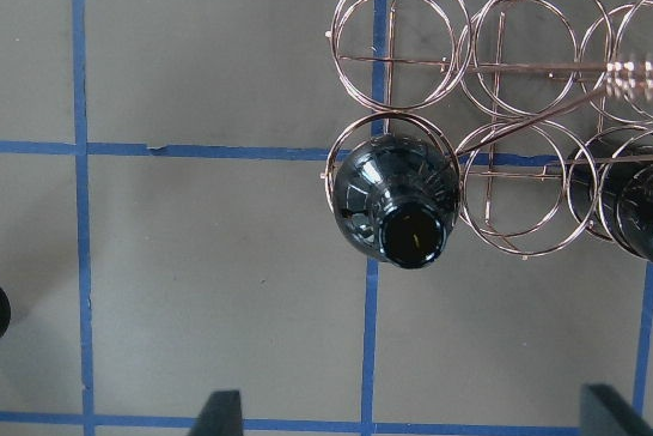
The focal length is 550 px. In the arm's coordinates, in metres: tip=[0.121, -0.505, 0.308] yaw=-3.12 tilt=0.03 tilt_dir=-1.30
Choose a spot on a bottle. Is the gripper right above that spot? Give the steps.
Bottle: pixel (394, 229)
Spot straight below the gripper: (384, 239)
Offset right in the image ≈ -0.002 m
Offset up in the image ≈ 0.042 m
Image right, in the arm's axes = (cos(yaw), sin(yaw)) = (cos(-3.12), sin(-3.12)) = (-1.000, -0.022)
Image up, in the arm's axes = (-sin(yaw), cos(yaw)) = (0.022, -1.000)
Move = offset right · image right + offset up · image up = -0.002 · (-1.000, -0.022) + 0.042 · (0.022, -1.000) = (0.003, -0.042) m
Goal = tip + move = (0.121, -0.505) + (0.003, -0.042) = (0.124, -0.547) m
Distance to move = √(0.003² + (-0.042)²) = 0.042 m
Lined up (within 0.02 m)? 0.042 ≥ 0.02, so no
